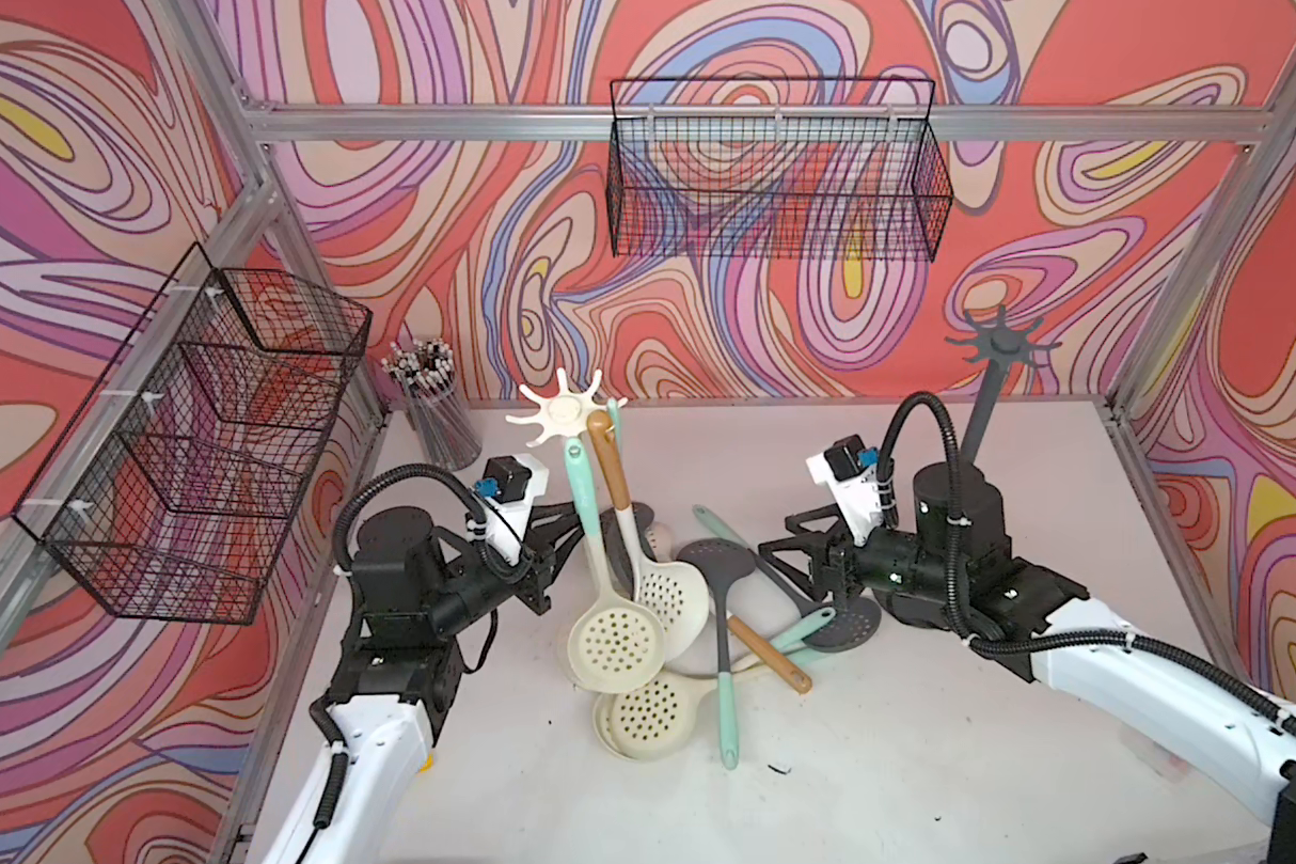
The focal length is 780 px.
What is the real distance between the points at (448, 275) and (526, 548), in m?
0.566
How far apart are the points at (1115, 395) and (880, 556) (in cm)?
76.4
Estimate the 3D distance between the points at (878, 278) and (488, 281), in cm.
54.9
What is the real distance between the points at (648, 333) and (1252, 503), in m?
0.828
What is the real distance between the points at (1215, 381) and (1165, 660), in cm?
68.2
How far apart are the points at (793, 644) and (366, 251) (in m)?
0.766
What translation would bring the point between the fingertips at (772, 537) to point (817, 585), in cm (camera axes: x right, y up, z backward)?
3.6, -3.8, 6.9
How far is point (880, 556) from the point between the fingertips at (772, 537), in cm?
12.5
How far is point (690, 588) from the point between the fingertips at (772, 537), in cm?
14.7
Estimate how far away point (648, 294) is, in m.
1.116
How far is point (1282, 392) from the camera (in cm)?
91.3
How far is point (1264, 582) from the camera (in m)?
0.950
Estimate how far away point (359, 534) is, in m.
0.601
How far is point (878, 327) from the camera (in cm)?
116.6
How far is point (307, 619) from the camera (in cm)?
104.0
